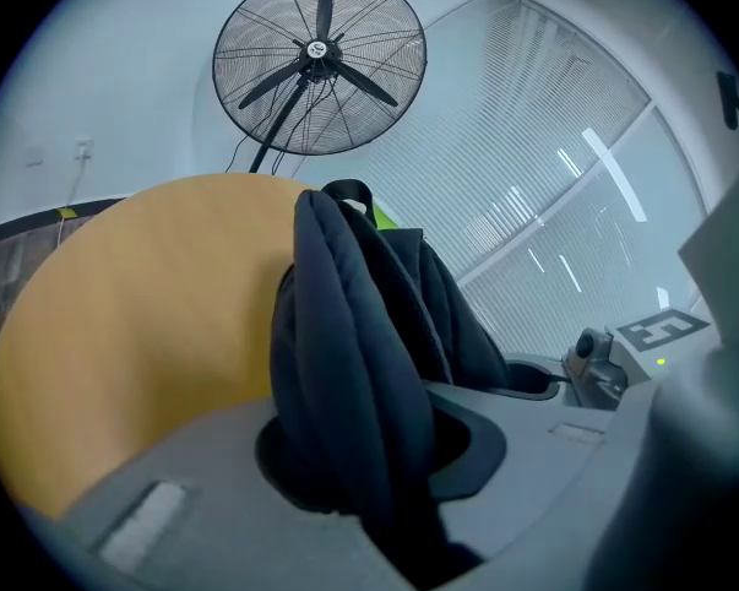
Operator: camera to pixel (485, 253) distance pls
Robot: Approx. 68.9 centimetres
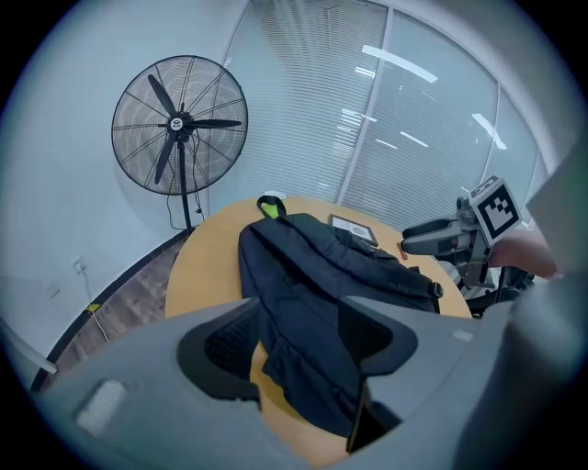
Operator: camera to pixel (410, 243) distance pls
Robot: Approx. 18.5 centimetres
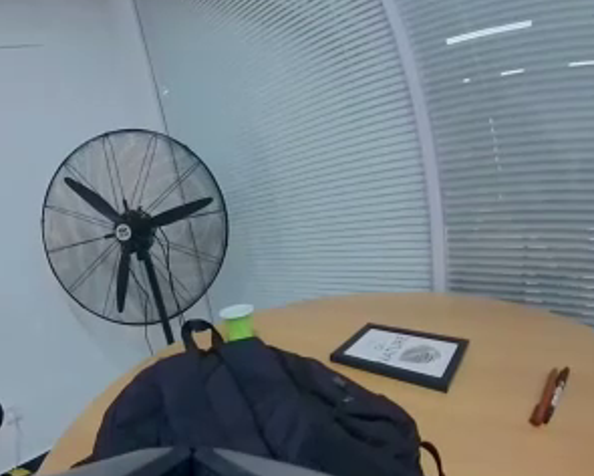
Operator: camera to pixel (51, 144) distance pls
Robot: Approx. 110.4 centimetres
